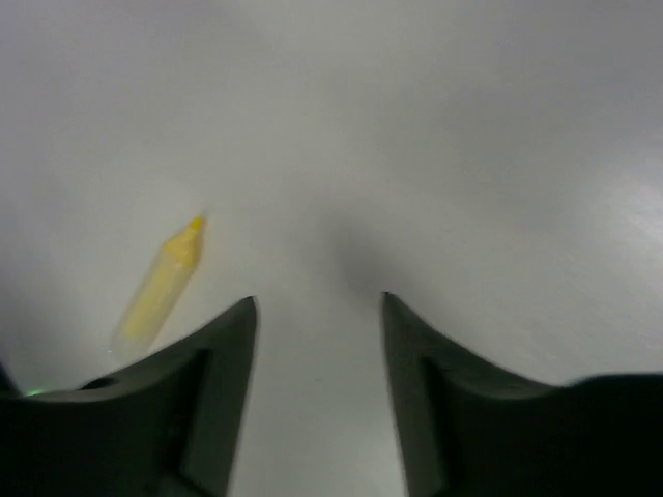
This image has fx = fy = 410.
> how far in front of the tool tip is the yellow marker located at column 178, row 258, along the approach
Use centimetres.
Around 7.0 cm forward.
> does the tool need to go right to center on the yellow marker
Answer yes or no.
no
